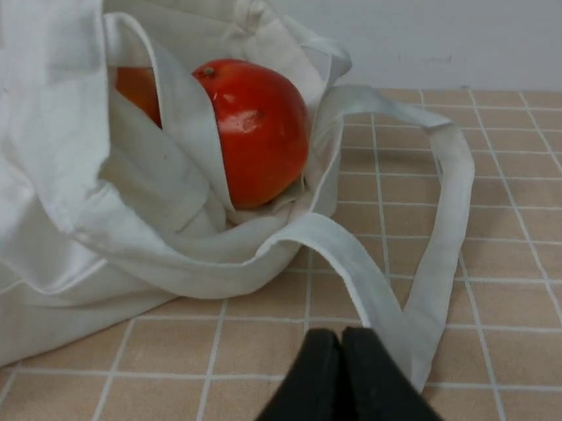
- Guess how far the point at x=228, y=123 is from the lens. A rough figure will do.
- 296 mm
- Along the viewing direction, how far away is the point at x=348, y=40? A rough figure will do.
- 560 mm
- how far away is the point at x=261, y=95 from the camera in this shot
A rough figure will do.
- 297 mm
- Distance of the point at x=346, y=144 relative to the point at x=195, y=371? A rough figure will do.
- 254 mm
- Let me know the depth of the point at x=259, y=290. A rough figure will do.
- 343 mm
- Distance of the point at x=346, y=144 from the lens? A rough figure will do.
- 489 mm
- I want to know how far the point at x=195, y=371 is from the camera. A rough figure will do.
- 298 mm
